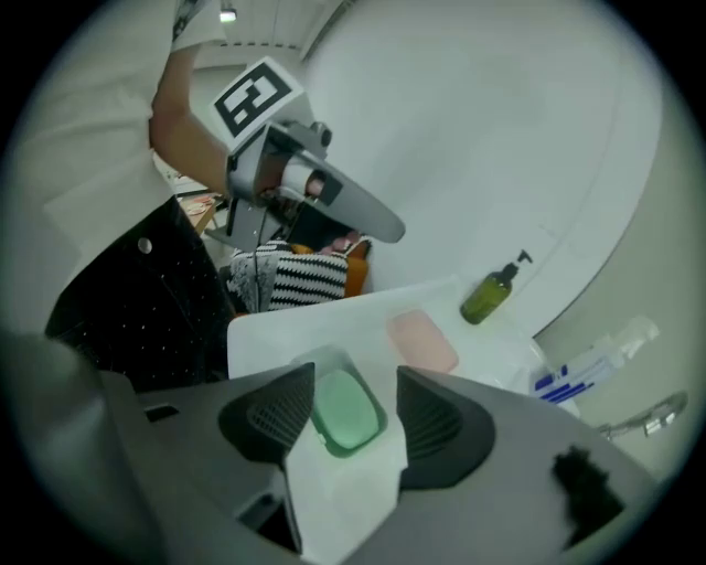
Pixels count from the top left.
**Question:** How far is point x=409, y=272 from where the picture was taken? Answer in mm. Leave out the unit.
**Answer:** 580

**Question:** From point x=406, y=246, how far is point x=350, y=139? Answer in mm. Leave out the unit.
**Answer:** 795

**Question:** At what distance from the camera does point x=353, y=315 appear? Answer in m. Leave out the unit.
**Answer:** 0.257

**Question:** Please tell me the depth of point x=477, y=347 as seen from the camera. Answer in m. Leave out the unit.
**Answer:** 0.281

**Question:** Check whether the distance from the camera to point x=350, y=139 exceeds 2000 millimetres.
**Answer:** no

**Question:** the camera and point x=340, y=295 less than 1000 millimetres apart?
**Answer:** yes

